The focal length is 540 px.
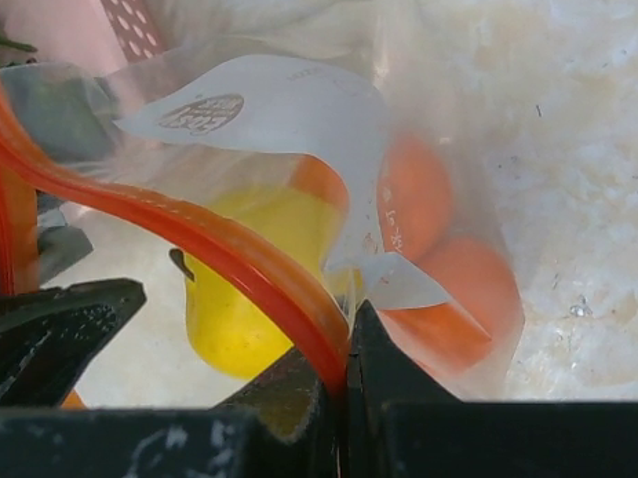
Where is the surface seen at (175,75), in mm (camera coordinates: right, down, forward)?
(-83, -95, 318)

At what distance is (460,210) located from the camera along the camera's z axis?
314mm

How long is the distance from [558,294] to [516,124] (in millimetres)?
103

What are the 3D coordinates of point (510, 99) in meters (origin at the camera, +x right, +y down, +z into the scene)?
(0.111, -0.081, 0.303)

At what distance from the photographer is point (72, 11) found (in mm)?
351

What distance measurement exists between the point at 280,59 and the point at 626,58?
0.20m

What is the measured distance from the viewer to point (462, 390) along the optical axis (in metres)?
0.32

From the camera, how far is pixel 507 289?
1.024 feet

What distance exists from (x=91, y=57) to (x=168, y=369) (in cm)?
20.7

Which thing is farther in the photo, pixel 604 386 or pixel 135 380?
pixel 135 380

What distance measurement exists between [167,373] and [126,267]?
7.5cm

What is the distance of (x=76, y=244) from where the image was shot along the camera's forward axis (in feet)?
0.68

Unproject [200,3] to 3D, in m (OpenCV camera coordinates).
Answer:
(-0.073, -0.146, 0.337)

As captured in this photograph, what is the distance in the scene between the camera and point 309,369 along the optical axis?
94 mm

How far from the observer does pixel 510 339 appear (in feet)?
1.03

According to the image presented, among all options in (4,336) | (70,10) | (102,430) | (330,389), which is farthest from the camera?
(70,10)

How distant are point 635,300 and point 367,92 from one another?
199mm

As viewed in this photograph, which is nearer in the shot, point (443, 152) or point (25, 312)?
point (25, 312)

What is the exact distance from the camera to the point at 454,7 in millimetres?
305

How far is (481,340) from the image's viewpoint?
0.32 metres

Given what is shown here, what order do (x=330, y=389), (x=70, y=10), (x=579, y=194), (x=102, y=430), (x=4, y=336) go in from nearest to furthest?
(x=102, y=430), (x=330, y=389), (x=4, y=336), (x=579, y=194), (x=70, y=10)

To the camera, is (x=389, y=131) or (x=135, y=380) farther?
(x=135, y=380)

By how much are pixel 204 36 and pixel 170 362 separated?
21.0 cm
